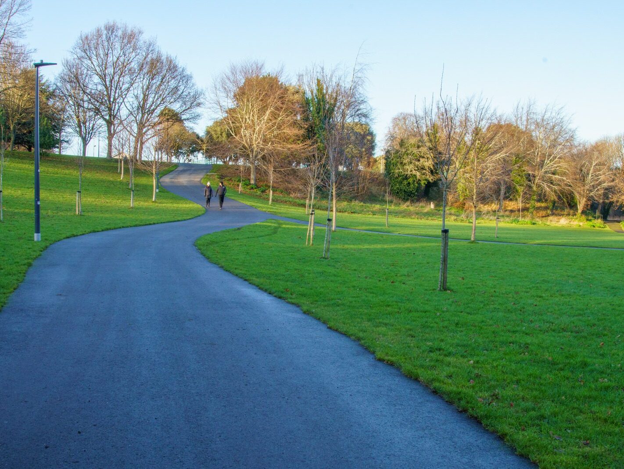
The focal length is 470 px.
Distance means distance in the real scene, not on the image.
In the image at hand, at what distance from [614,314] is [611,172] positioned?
52.6m

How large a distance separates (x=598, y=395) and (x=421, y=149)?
49.8m

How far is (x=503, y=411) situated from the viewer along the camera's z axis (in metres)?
4.34

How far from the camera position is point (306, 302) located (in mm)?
8875

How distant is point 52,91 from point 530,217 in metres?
52.4

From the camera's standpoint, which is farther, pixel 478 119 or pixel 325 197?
pixel 325 197

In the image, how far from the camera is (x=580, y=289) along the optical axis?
37.3 ft

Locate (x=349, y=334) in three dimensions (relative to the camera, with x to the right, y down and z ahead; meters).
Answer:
(0.54, 1.45, 6.86)

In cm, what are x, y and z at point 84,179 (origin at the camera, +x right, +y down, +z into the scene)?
(-2094, -510, 4334)

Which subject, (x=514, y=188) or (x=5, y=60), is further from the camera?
(x=514, y=188)

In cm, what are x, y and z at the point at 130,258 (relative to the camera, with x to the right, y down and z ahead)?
(-505, 66, 1307)

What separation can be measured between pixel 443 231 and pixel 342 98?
12376 millimetres

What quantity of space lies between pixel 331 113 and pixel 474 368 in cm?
1776

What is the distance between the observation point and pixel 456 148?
987 cm

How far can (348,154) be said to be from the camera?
1634 inches

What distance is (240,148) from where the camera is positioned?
49.3 m

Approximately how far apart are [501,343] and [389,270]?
6.54m

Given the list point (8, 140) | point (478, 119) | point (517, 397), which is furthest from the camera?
point (8, 140)

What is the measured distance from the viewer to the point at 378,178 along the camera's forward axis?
60.1 m

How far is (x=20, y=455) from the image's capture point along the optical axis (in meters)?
3.43

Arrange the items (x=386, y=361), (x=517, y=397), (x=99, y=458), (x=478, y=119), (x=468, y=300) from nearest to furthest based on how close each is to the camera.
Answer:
(x=99, y=458) → (x=517, y=397) → (x=386, y=361) → (x=468, y=300) → (x=478, y=119)

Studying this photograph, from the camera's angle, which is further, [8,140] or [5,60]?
[8,140]

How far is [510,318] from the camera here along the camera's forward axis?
8086mm
